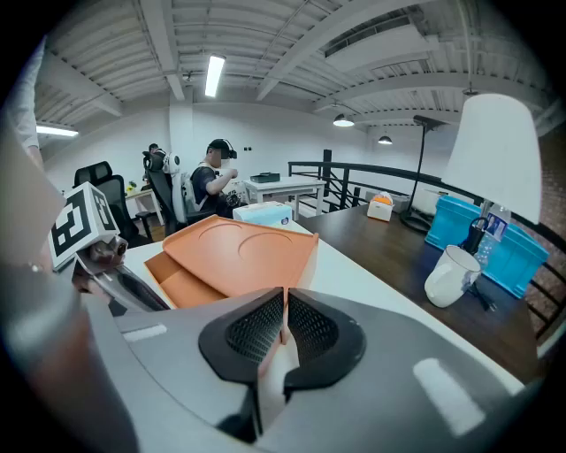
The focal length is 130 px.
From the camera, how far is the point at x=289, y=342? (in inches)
5.0 in.
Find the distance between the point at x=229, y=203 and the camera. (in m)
1.254 m.
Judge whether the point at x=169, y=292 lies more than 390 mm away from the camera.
No.
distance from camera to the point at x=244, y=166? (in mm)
3266 mm.
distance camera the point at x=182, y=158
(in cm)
257.7 cm.
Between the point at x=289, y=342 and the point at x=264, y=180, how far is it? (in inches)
54.7 in.
